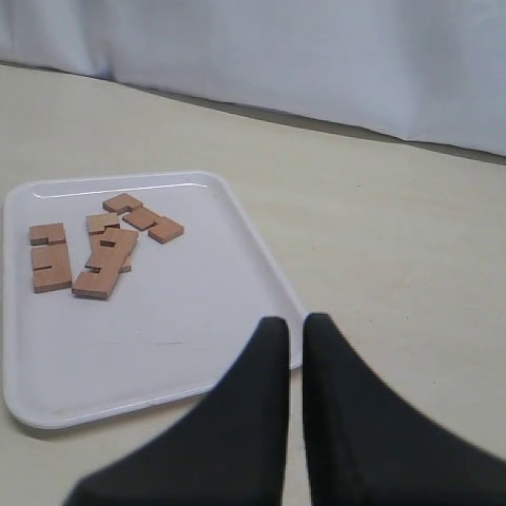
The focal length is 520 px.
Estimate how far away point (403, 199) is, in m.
0.558
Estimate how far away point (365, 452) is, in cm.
6.2
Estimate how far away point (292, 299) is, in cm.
38.7
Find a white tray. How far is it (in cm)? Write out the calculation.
Pixel: (83, 361)
Opposite edges: (3, 308), (291, 288)
Size in the image = √((291 − 3)² + (308 − 288)²) = 289 px
Real size ≈ 20.0 cm
Distance = focal length × real size / size in the image = 520 × 20.0 / 289 = 36.0 cm
